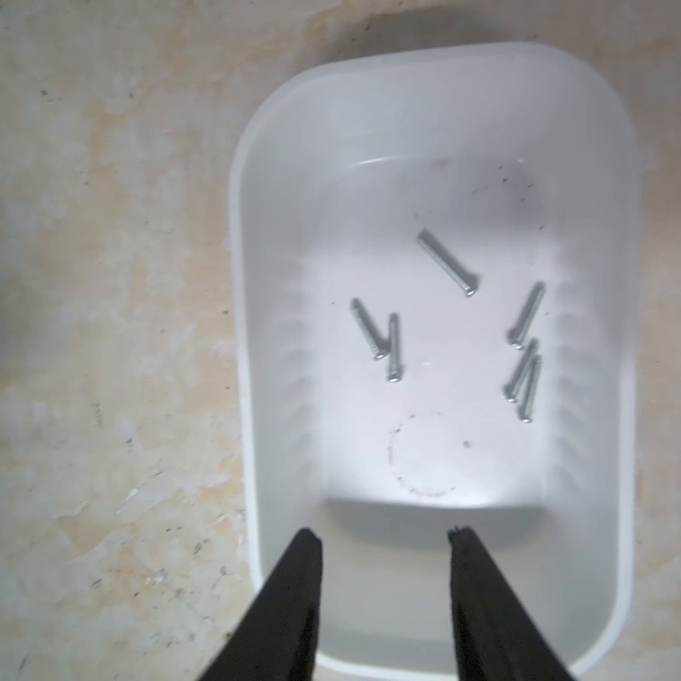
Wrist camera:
how to center the jaws on the screw at (x=468, y=282)? left or right, up or down, how much
Answer: Right 56 millimetres, then up 19 millimetres.
In the direction the gripper is pointing, how far off is the screw at (x=468, y=282)?
Answer: Approximately 139 millimetres.
